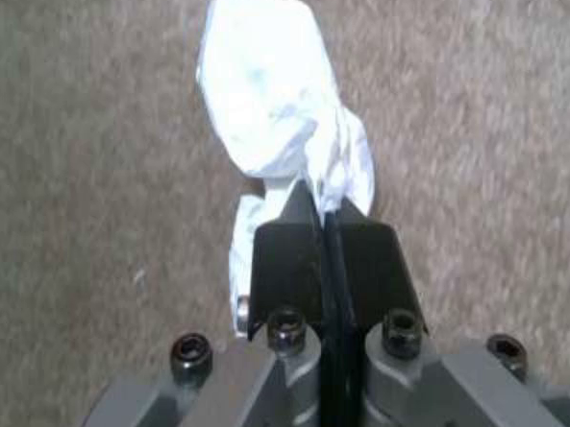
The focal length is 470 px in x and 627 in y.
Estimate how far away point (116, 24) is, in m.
0.189
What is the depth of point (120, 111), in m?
0.174
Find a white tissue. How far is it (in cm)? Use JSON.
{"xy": [285, 130], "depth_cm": 14.6}
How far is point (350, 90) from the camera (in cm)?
17.7
